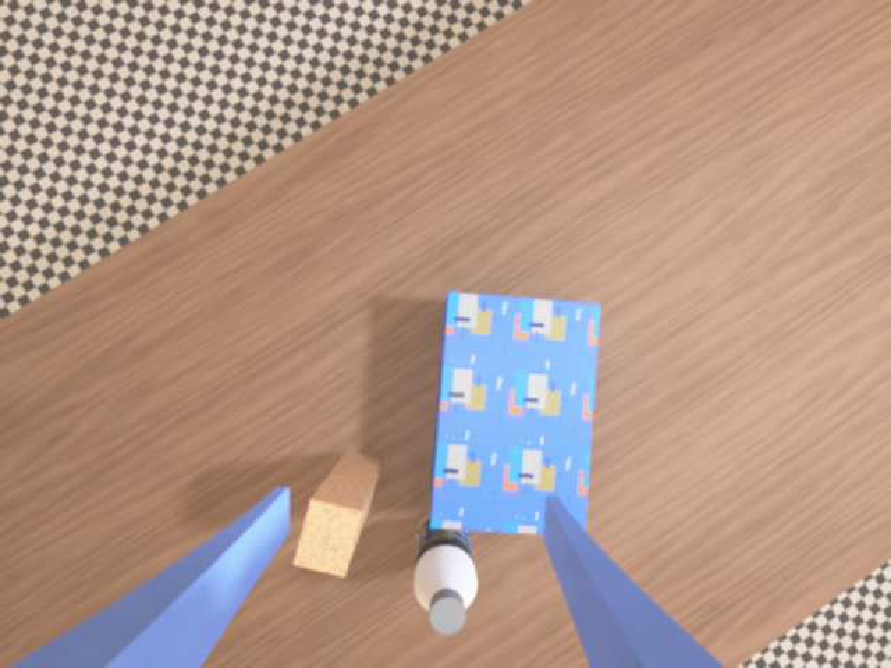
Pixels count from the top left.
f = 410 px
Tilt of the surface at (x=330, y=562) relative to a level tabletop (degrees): 0
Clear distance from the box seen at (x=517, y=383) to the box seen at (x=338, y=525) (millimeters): 58
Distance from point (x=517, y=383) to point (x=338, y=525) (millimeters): 201
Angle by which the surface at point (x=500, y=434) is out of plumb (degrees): 90
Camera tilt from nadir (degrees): 3
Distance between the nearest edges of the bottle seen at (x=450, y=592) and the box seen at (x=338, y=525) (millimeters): 62
